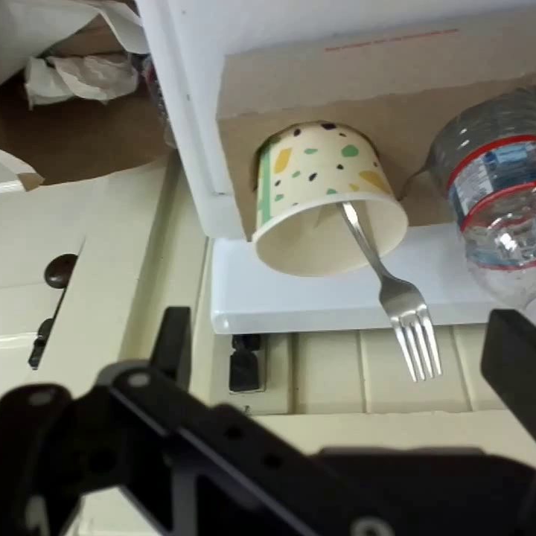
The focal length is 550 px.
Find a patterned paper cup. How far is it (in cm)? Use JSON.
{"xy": [319, 166], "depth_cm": 30.2}
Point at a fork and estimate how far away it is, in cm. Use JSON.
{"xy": [402, 298], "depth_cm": 34.2}
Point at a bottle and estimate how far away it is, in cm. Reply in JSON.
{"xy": [534, 229], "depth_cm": 25.5}
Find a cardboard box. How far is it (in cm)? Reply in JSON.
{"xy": [388, 83], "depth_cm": 30.8}
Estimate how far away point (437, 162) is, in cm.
32.8
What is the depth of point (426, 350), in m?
0.336
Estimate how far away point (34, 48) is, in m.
0.602
